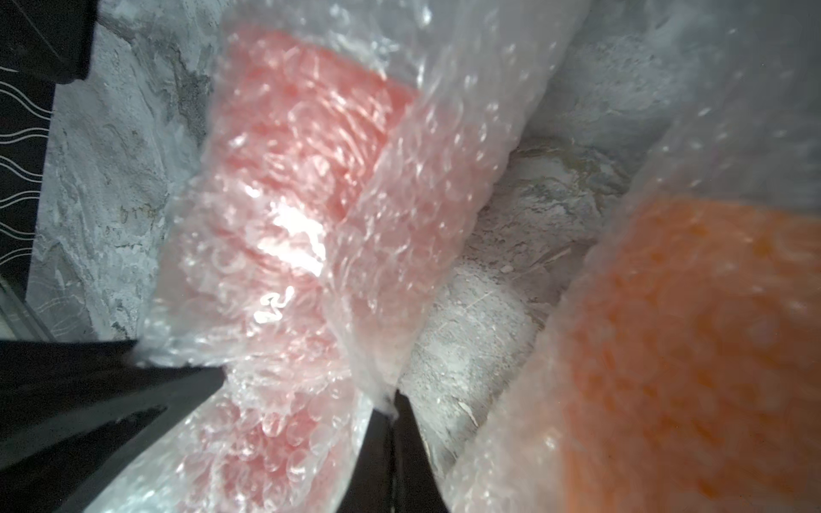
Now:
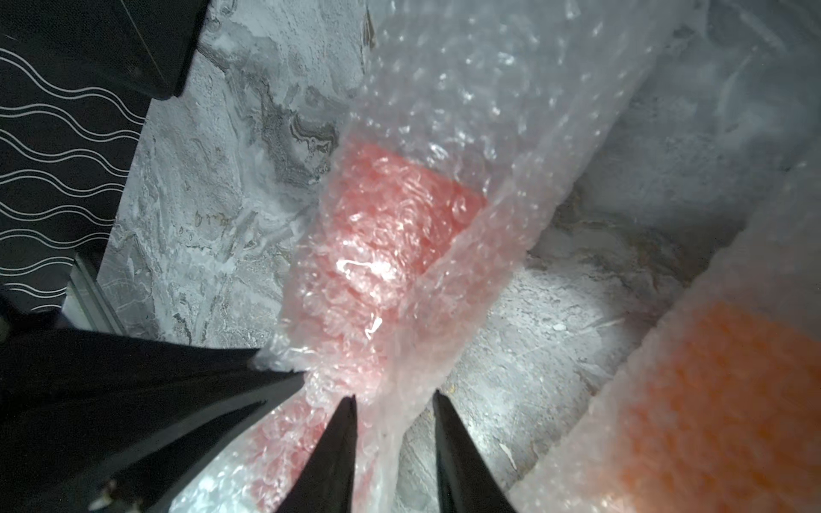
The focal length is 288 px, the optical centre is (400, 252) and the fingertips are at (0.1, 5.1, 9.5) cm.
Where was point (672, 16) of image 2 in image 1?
out of view
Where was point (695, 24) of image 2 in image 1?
out of view
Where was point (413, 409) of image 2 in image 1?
[371, 390]
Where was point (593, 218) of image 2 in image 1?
[530, 145]
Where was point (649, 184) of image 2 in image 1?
[583, 99]
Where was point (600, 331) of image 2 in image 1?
[548, 266]
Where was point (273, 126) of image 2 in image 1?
[190, 97]
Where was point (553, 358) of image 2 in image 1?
[503, 303]
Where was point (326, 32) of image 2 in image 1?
out of view
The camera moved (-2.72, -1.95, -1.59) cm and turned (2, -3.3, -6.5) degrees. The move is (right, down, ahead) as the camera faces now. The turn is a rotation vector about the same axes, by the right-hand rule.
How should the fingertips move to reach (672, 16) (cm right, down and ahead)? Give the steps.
Match in image 1: out of view, so can't triangulate
Depth ≈ 14.4 cm
Right of the camera ≈ 13.7 cm
Down from the camera ≈ -11.0 cm
From the fingertips = (right, down, depth) − fingertips = (13.7, -11.0, 14.4) − (0.1, 5.1, 9.5) = (13.6, -16.1, 4.9) cm
If I closed now, would that point be between the fingertips? no
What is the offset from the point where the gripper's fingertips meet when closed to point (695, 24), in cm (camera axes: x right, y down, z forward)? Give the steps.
Match in image 1: out of view, so can't triangulate
Depth ≈ 14.2 cm
Right of the camera ≈ 14.6 cm
Down from the camera ≈ -10.5 cm
From the fingertips = (right, down, depth) − fingertips = (14.6, -10.5, 14.2) − (0.1, 5.1, 9.5) = (14.5, -15.6, 4.7) cm
If I closed now, would that point be between the fingertips? no
